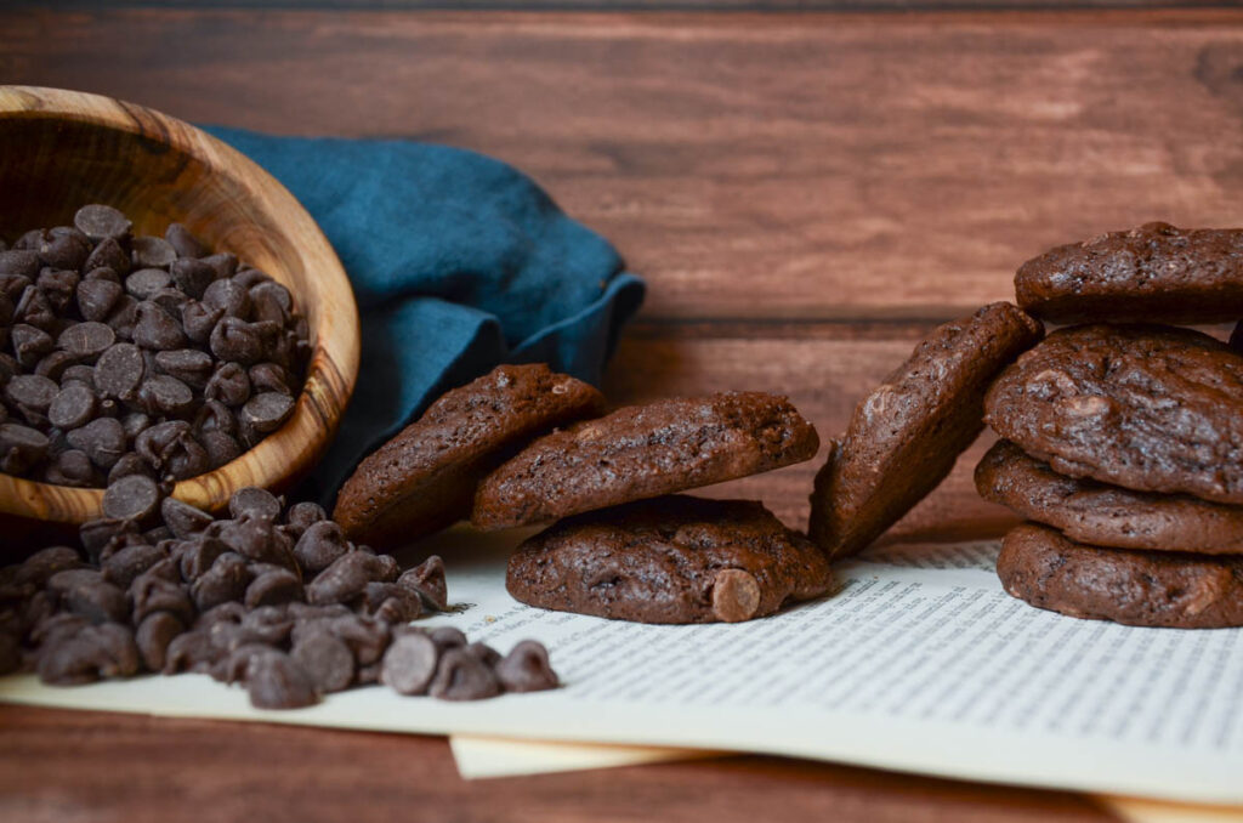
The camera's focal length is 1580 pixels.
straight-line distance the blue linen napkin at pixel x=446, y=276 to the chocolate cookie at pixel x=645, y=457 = 9.8 centimeters.
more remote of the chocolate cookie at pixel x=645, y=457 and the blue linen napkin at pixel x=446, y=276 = The blue linen napkin.
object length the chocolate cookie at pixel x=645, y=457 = 5.9 centimeters.
